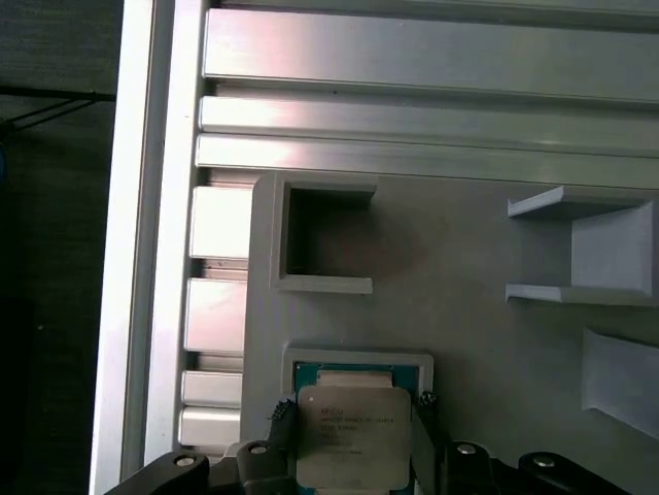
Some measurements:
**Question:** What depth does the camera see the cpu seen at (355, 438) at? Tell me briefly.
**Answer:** Roughly 6.0 in.

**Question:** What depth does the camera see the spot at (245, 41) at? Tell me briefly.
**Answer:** Roughly 7.1 in.

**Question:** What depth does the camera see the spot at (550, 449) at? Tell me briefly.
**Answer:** Roughly 6.6 in.

